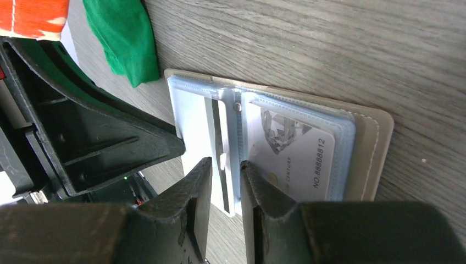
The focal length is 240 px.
> What is the depth value of the white credit card @ (290, 146)? (in inches)
Roughly 4.4 inches.
> What direction, left or right, puts the gripper in line with the white credit card @ (290, 146)?
Right.
> Teleop check — nudging the hand 3 inches forward, would it still be short of the green cloth @ (118, 21)? Yes or no?
Yes.
> The green cloth @ (118, 21) - right of the hand or not? Yes or no?
No.
